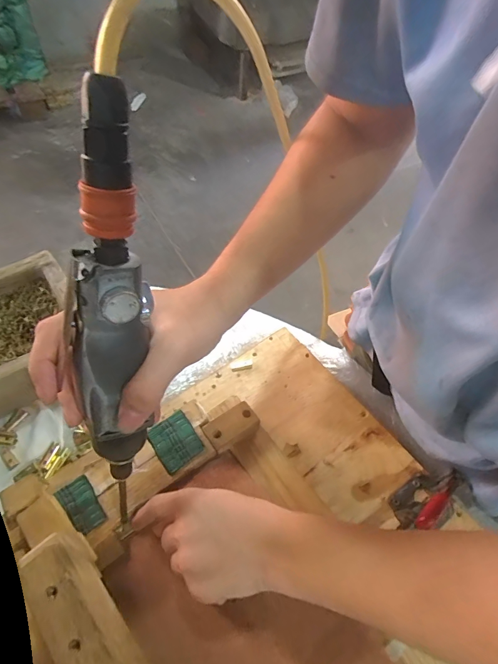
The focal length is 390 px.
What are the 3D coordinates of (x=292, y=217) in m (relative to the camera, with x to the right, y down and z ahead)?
(0.037, -0.097, 0.329)

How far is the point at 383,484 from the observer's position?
0.463 m

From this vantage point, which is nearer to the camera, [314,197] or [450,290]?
[450,290]

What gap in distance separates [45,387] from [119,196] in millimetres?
132

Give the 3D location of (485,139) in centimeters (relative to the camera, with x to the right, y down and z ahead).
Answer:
(10.7, -8.7, 17.6)

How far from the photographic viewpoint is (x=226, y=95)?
8.109ft

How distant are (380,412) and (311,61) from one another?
1.360 feet

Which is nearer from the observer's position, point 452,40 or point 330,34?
point 452,40

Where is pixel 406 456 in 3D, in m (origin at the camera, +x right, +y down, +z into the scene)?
(0.195, 0.154, 0.483)

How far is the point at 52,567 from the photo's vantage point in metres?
0.287

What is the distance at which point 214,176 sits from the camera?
6.709 feet

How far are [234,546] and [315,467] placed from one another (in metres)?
0.184

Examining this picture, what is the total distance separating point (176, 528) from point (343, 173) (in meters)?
0.334

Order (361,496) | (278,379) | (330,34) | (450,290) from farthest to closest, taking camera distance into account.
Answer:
1. (278,379)
2. (361,496)
3. (330,34)
4. (450,290)

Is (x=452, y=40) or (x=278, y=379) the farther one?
(x=278, y=379)

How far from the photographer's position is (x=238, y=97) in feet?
8.147

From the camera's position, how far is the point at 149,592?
35.0cm

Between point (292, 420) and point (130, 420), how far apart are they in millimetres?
282

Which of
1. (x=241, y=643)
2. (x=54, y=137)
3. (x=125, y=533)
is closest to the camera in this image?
(x=241, y=643)

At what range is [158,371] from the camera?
0.258 m

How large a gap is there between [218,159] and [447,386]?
6.891 feet

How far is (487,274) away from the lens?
0.209 m

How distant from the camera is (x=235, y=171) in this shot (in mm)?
2113
